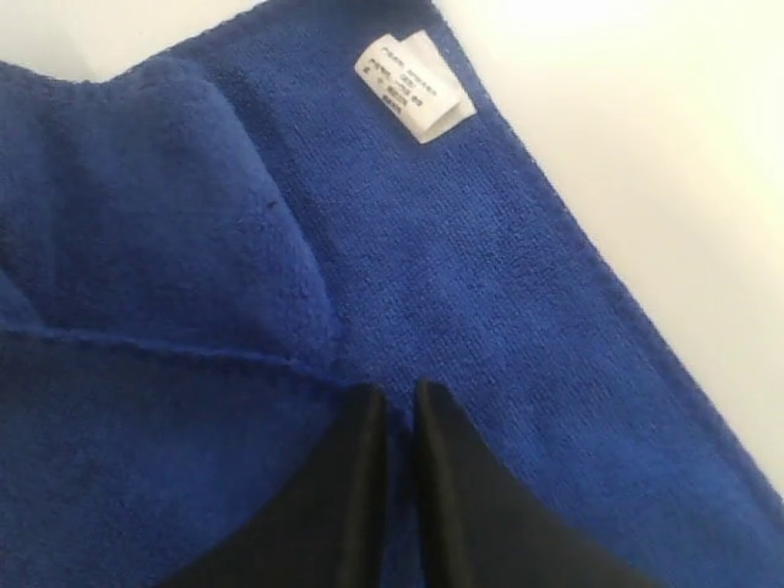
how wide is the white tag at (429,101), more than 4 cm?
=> No.
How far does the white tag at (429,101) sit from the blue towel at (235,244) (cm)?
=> 5 cm.
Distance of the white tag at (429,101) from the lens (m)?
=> 0.14 m.
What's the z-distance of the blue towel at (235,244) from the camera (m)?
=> 0.13 m.
